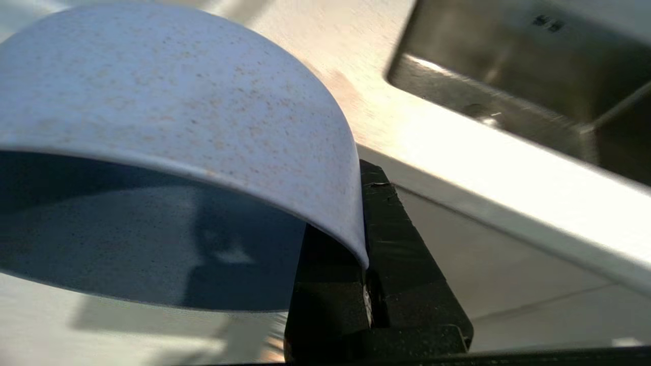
(1) Q: distance between pixel (237,250) and the pale counter at (457,157), in inches? No need to be exact. Return JSON.
Solution: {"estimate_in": 10}
(2) Is it more than 3 inches from the camera to pixel (83,236)? Return JSON.
Solution: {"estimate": true}
(3) Measure pixel (238,249) to pixel (74,234), straight line. [inches] No need to be exact. Return JSON.
Solution: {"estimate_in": 3}
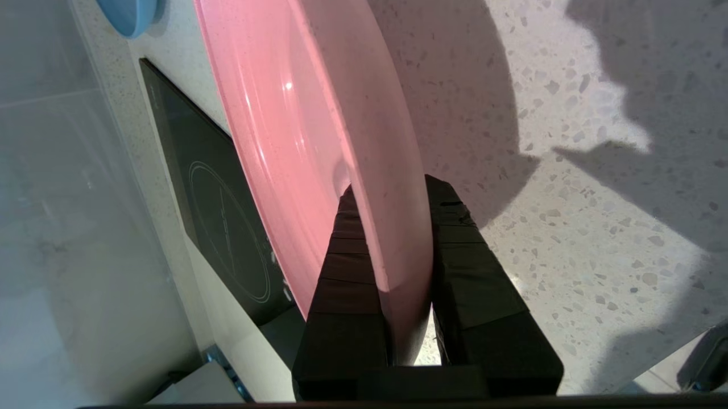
(4) Q: distance between pixel (727,259) and pixel (388,19), in inches? No need to be exact. Return JSON.
Solution: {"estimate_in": 6}
(5) Is it more than 8 inches from the camera to pixel (417,76)? Return JSON.
Solution: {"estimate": false}
(6) Measure pixel (417,76) to pixel (566,353), straight line. [inches] No need to be exact. Return JSON.
Solution: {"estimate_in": 6}
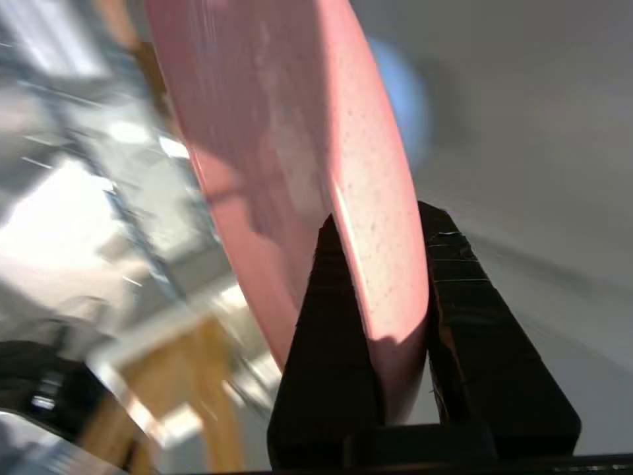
(7) Q: distance between pixel (276,317) and pixel (142,346), in inches? No need to be exact. Return JSON.
Solution: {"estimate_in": 3}
(8) Is it more than 5 inches from the camera to pixel (276,317)? Return JSON.
Solution: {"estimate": true}
(9) Measure pixel (279,290) to pixel (202,363), straight line. [inches] No need to be exact. Return JSON.
Solution: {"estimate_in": 3}
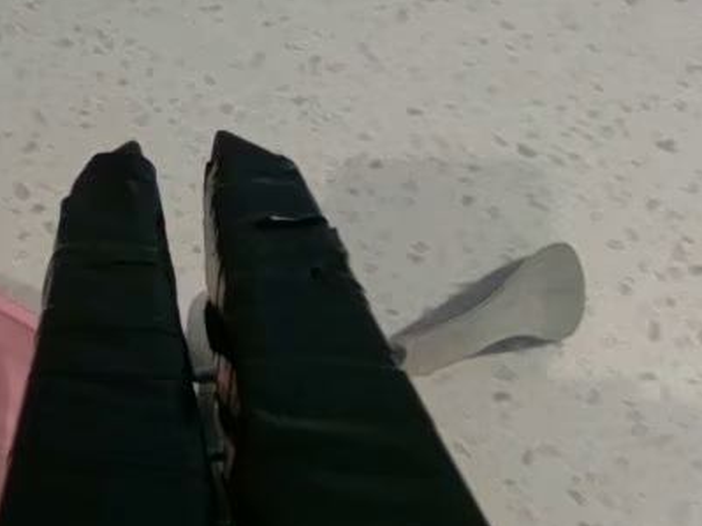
(10) Q: distance between the fork at (497,306) and pixel (106,44), in inches? No need to be exact. Return JSON.
Solution: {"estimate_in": 5}
(11) Is it more than 8 inches from the camera to pixel (636,192)? Return JSON.
Solution: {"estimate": true}
(12) Measure pixel (549,477) to pixel (636,192), straight line. [inches] No need to be exact. Return JSON.
Solution: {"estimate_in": 3}
